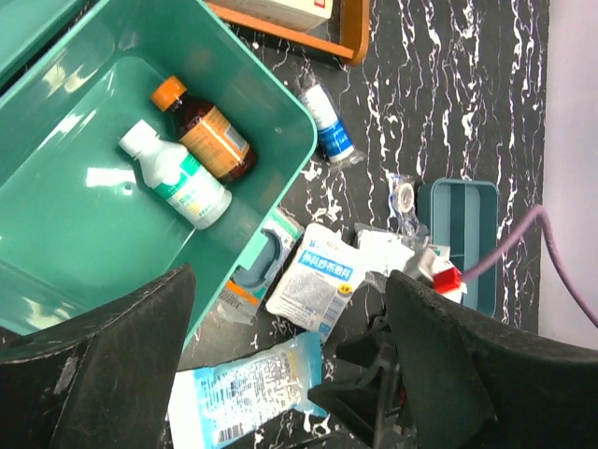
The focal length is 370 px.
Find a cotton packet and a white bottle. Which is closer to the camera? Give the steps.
Cotton packet: pixel (220, 402), depth ≈ 35.6 cm
White bottle: pixel (171, 170), depth ≈ 29.6 cm
Depths: 29.6 < 35.6
Answer: white bottle
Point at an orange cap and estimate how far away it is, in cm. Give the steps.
Position in the image: (171, 89)
Endpoints: (156, 105), (180, 81)
Apparent size = √((180 - 156)² + (105 - 81)²) = 34 px
Real size ≈ 2.8 cm
Distance = focal length · real size / apparent size = 370 · 2.8 / 34 = 30.5 cm
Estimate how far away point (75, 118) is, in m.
0.298
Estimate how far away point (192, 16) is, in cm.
23.9
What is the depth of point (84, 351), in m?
0.072
